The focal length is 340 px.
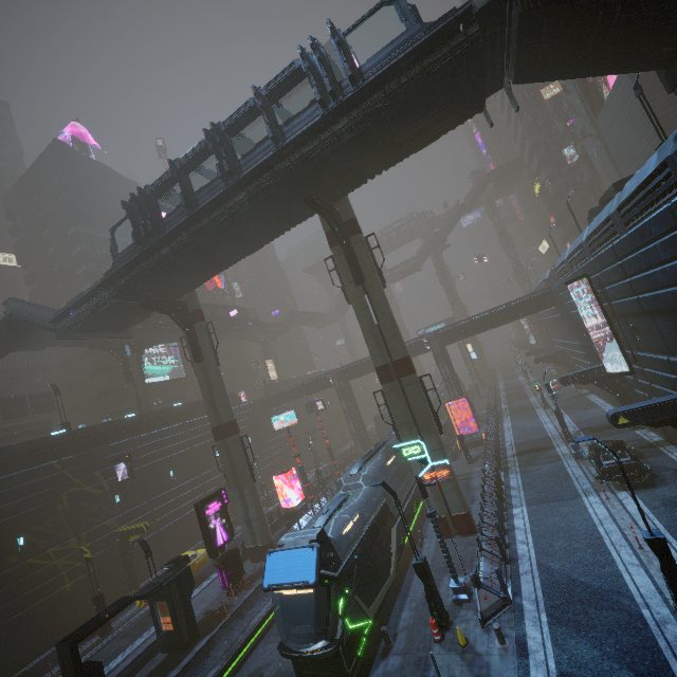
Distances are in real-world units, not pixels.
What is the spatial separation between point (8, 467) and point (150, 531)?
1225cm

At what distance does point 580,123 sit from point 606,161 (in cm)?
680

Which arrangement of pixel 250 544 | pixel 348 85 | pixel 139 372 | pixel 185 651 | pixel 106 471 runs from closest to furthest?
pixel 348 85 < pixel 185 651 < pixel 250 544 < pixel 106 471 < pixel 139 372

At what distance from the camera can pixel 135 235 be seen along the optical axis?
19703mm

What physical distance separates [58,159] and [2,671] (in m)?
57.4

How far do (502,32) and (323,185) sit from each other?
968cm

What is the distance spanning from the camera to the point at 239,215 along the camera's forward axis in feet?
59.2

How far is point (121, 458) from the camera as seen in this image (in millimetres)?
28984

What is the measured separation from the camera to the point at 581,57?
1392 centimetres

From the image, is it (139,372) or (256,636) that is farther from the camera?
(139,372)

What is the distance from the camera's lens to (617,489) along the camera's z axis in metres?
17.7

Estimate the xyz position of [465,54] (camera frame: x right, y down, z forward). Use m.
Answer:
(4.91, -10.93, 13.03)

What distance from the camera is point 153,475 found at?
32875 millimetres

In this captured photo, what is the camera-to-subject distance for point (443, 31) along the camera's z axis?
41.5 ft

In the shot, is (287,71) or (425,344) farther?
(425,344)

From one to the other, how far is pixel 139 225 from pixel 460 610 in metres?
25.1

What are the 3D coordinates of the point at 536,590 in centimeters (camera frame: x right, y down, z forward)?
(764, 972, 1304)

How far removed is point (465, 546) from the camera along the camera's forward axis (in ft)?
57.3

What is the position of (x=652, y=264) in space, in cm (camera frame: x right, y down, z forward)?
(1288, -302, 1390)

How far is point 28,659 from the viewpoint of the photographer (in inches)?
858

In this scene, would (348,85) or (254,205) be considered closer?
(348,85)

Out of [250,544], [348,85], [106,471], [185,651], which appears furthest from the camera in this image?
[106,471]

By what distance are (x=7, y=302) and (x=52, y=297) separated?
28.2m
